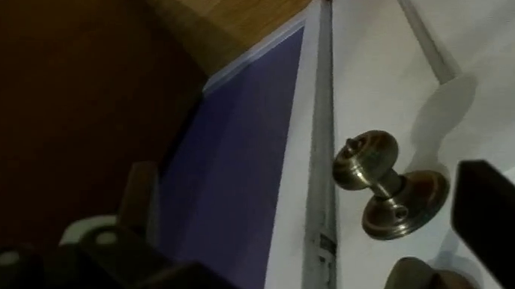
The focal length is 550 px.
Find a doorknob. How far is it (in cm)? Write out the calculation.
Location: (404, 205)
Opposite edges: (338, 153), (427, 222)
Apparent size = √((427 − 338)² + (222 − 153)²) = 113 px
Real size ≈ 7.4 cm
Distance = focal length × real size / apparent size = 550 × 7.4 / 113 = 36.0 cm
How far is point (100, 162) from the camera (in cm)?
84.2
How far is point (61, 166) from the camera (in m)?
0.770
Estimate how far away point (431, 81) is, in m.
0.532
